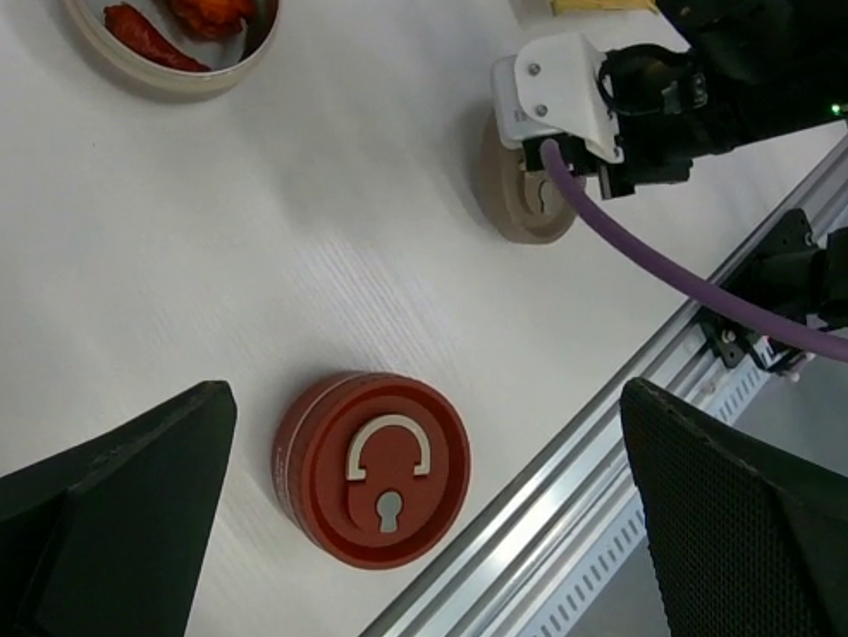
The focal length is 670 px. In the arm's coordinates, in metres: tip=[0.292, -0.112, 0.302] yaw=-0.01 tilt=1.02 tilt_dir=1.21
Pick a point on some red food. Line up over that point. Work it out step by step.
Red food: at (210, 2)
Going straight down, the gripper lands at: (189, 365)
Error right in the picture ≈ 0.000 m
Error up in the picture ≈ 0.204 m
Picture right, in the arm's axes = (cos(yaw), sin(yaw)) = (cos(-0.01), sin(-0.01)) = (1.000, -0.010)
Picture up, in the arm's axes = (-sin(yaw), cos(yaw)) = (0.010, 1.000)
Move = error right × picture right + error up × picture up = 0.000 × (1.000, -0.010) + 0.204 × (0.010, 1.000) = (0.002, 0.204) m
Goal = tip + move = (0.292, -0.112) + (0.002, 0.204) = (0.294, 0.092) m
Distance to move = √(0.002² + 0.204²) = 0.204 m
Already lined up (within 0.02 m)? 0.204 ≥ 0.02, so no
